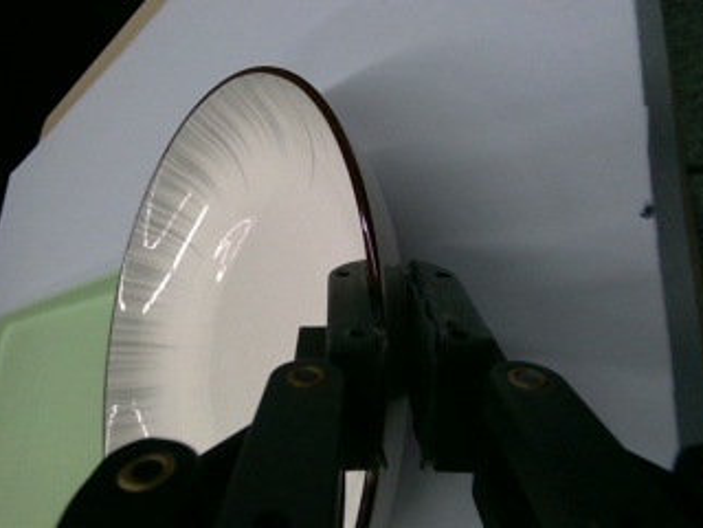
Q1. Which has more distance from the camera: the surface at x=693, y=25 or the surface at x=596, y=80? Format: JSON
A1. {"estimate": "surface at x=693, y=25"}

Q2. Answer this for the image: the surface at x=183, y=412 closer to the camera than the surface at x=576, y=291? Format: JSON
A2. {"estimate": false}

Q3. Is it the surface at x=218, y=166 or the surface at x=106, y=155 that's closer to the camera? Format: JSON
A3. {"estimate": "surface at x=218, y=166"}

Q4. How far is the surface at x=183, y=412 from the surface at x=611, y=322 (mm)? A rough figure will do. Format: JSON
A4. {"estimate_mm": 172}

Q5. Measure the straight-line distance from the surface at x=218, y=166 to the surface at x=596, y=80. Give it in mm. A rough figure will do. Format: JSON
A5. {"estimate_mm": 139}

Q6. Estimate the camera's range to the surface at x=611, y=322. Give it in mm. A rough figure will do. Format: JSON
A6. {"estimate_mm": 107}

